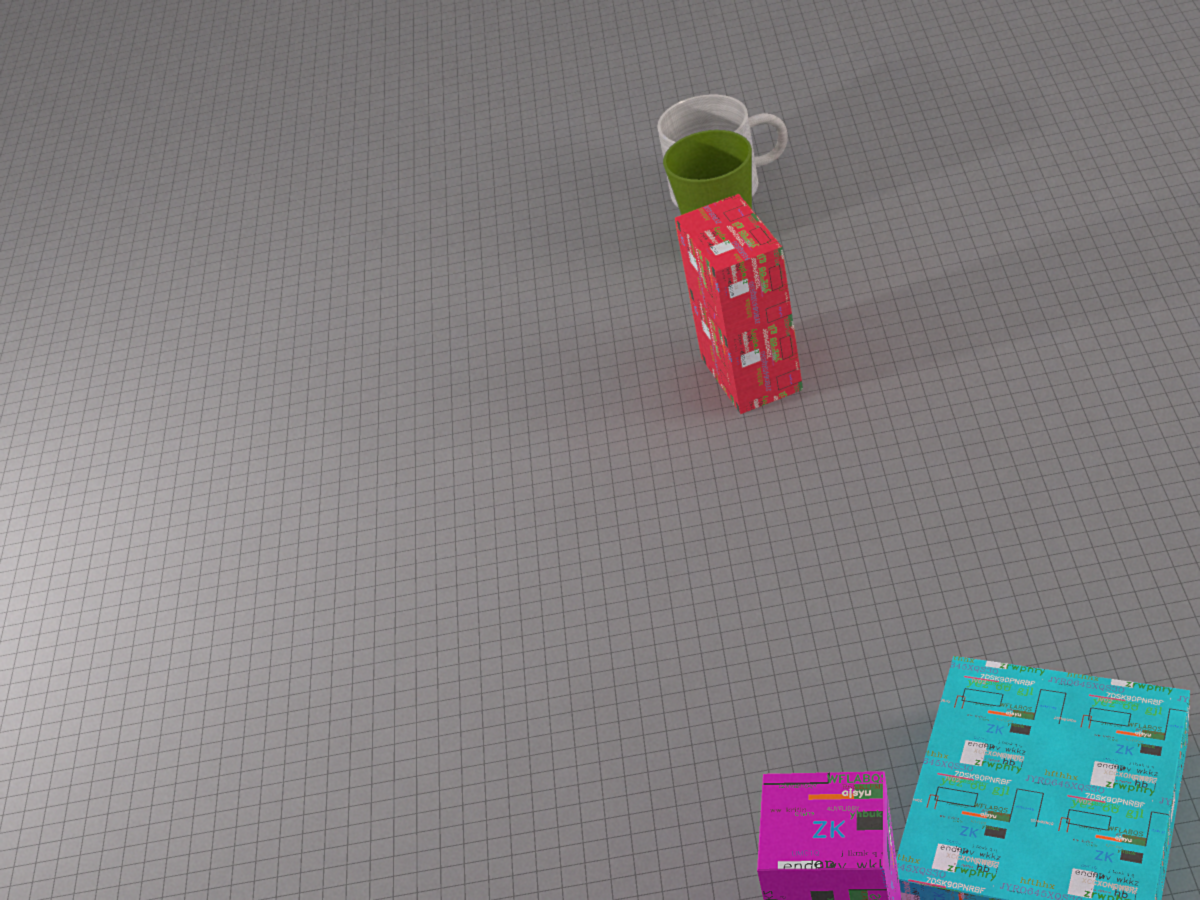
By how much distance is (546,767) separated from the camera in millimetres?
1392

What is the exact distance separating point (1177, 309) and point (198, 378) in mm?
926

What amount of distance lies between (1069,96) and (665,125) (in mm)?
419

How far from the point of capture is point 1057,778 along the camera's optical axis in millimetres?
1232

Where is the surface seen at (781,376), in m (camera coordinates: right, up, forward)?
(0.159, 0.065, 1.631)

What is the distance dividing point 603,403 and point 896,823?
1.750ft

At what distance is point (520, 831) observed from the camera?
135.4 centimetres

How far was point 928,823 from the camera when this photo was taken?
1.225 m

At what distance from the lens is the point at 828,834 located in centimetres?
106.0

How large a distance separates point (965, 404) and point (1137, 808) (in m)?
0.480

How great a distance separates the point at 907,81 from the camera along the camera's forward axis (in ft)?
6.503

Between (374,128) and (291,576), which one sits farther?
(374,128)

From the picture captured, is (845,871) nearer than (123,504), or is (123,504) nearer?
(845,871)

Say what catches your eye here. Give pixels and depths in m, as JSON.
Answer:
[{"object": "box", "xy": [740, 302], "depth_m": 1.564}]

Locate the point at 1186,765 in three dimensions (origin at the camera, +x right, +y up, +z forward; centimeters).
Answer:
(40.8, -21.9, 129.0)

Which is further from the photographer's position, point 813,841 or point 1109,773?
point 1109,773

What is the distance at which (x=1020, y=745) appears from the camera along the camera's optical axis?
1257 mm

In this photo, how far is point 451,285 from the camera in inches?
73.36
